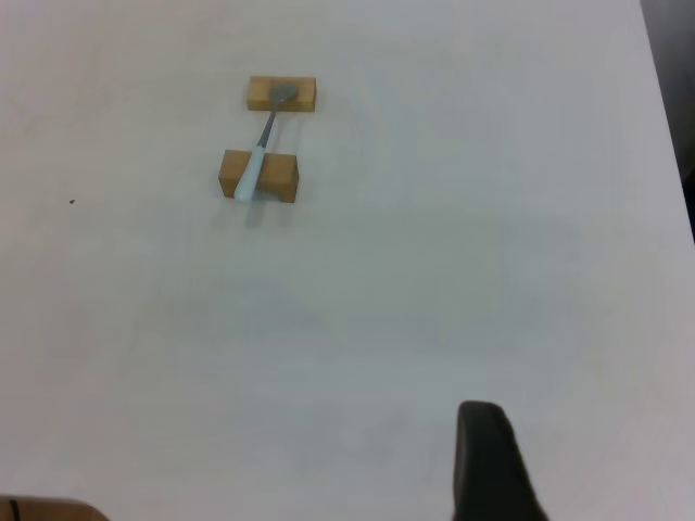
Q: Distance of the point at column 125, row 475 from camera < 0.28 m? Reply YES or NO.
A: NO
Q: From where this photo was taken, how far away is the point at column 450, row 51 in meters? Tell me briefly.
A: Close to 0.691 m.
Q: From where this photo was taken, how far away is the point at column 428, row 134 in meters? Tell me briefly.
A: 0.639 m or so.
